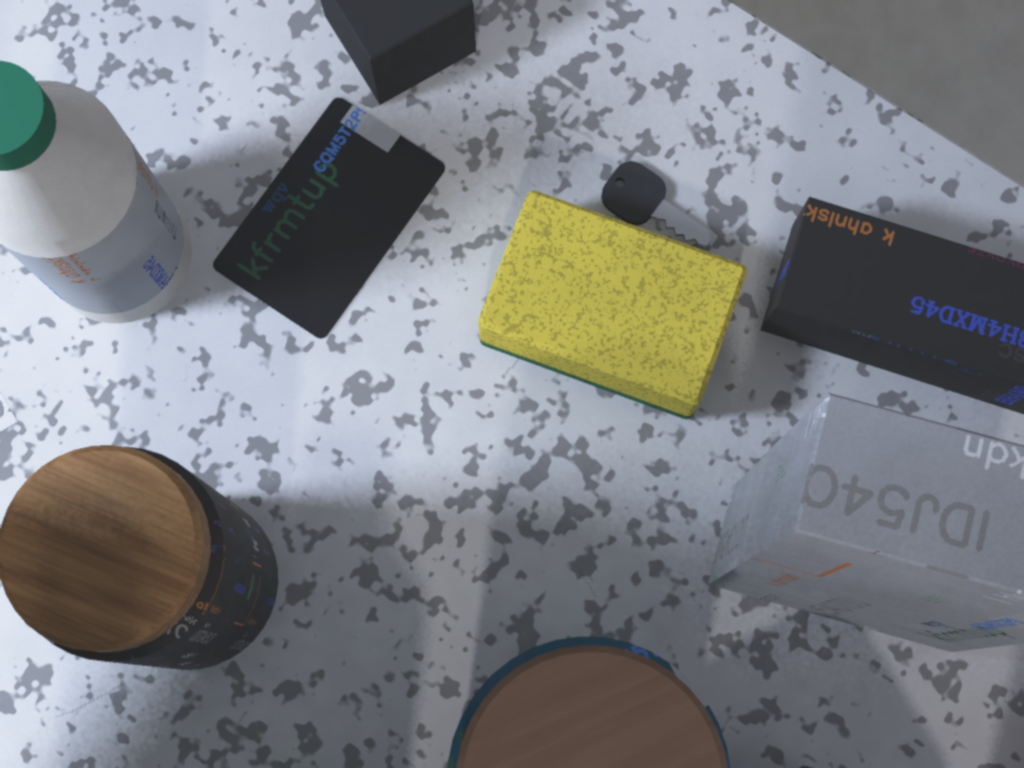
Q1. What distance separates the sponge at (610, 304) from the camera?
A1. 21.8 inches

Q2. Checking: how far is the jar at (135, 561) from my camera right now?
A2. 17.0 inches

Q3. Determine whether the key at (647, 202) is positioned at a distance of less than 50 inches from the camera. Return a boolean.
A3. True

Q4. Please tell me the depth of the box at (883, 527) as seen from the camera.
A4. 15.4 inches

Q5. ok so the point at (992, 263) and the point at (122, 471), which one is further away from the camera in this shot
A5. The point at (992, 263)

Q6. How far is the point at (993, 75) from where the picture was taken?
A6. 60.2 inches

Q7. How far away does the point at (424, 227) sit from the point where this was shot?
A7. 23.4 inches

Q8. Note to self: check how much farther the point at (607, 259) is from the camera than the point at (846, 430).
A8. 6.4 inches

